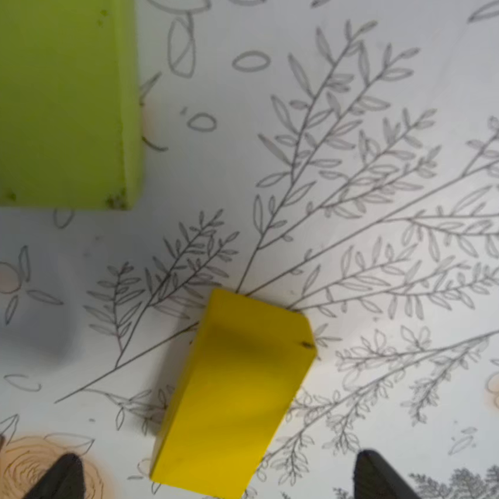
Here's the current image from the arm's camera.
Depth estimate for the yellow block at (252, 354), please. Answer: I'd say 3.7 inches.
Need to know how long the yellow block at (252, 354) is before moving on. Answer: I make the yellow block at (252, 354) about 2.3 inches.
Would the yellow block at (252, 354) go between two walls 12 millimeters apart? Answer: Nope.
